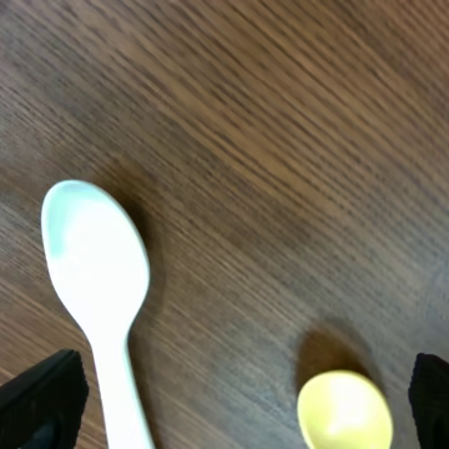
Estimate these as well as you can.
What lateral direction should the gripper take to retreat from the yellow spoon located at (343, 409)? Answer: left
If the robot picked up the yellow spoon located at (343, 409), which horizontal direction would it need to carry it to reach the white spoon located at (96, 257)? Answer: left
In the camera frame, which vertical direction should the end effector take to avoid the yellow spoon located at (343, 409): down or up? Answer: up
